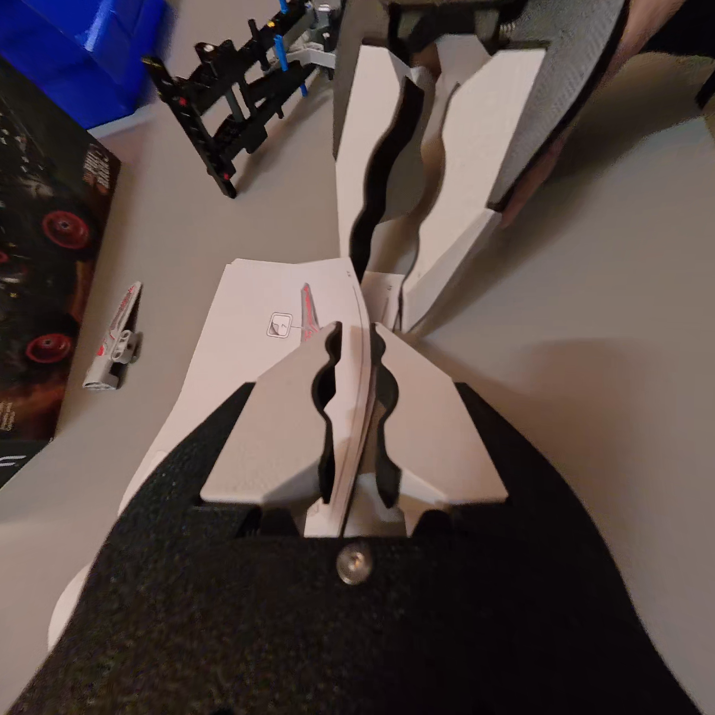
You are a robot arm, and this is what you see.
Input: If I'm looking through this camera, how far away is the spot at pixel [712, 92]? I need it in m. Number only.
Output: 0.161
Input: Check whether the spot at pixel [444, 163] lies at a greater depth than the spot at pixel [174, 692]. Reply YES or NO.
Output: YES
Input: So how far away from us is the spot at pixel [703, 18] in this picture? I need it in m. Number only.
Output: 0.121
